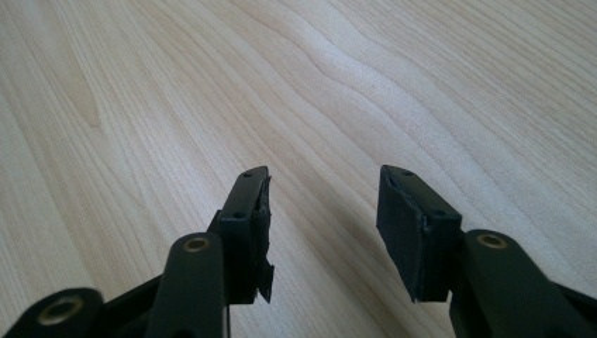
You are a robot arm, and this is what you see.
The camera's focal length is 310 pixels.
Guess how far the spot at column 366, row 130 is from the lens. -> 13.6 cm
The spot at column 396, row 202 vs the spot at column 102, row 88, which is nearer the lens? -> the spot at column 396, row 202
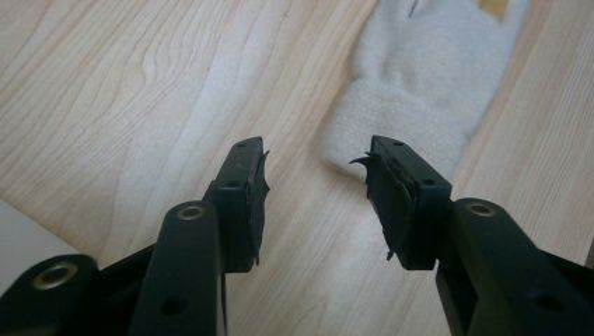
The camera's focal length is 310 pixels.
Guess how far the spot at column 575, row 32 is from the lens. -> 21.8 cm
The spot at column 252, row 164 vs the spot at column 329, row 38, which is nearer the lens? -> the spot at column 252, row 164
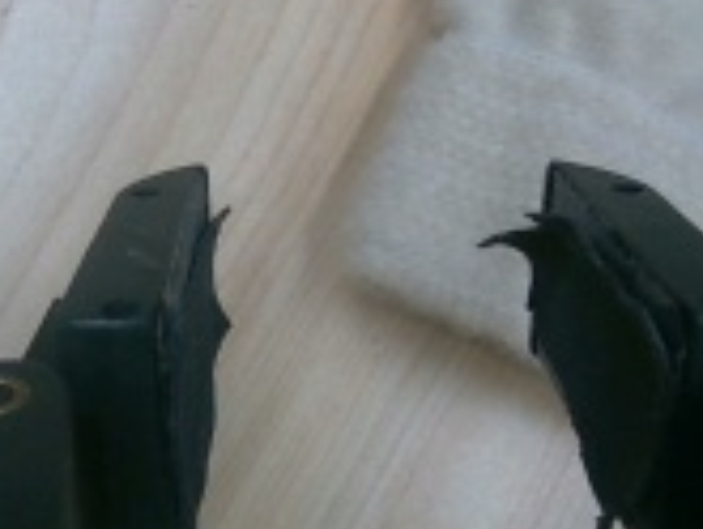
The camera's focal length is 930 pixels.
Guess how far the spot at column 296, row 287 is from the lens. -> 17.8 cm
The spot at column 462, row 125 vs the spot at column 185, row 454, which is nearer the lens? -> the spot at column 185, row 454
